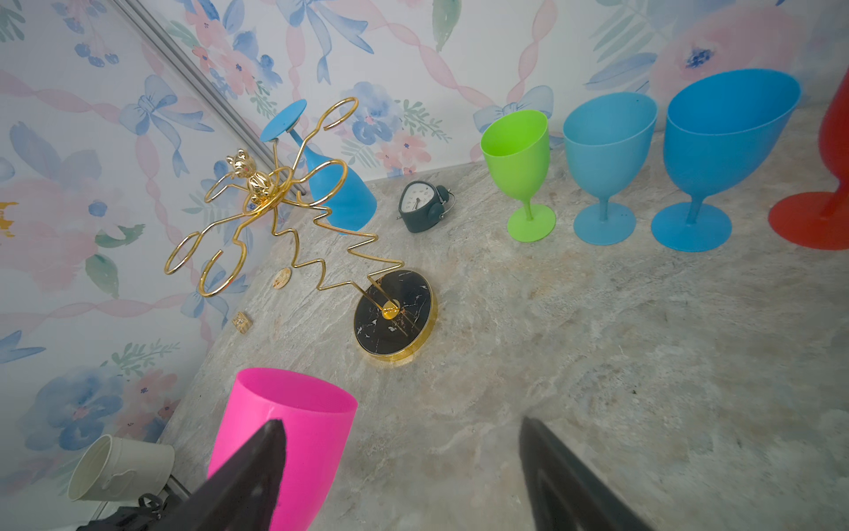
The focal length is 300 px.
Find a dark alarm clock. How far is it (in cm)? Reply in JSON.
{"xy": [422, 202], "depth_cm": 58.0}
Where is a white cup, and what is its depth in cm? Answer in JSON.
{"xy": [122, 469], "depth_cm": 51.2}
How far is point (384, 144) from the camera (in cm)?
72.1
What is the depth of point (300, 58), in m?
0.618
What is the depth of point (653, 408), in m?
0.307
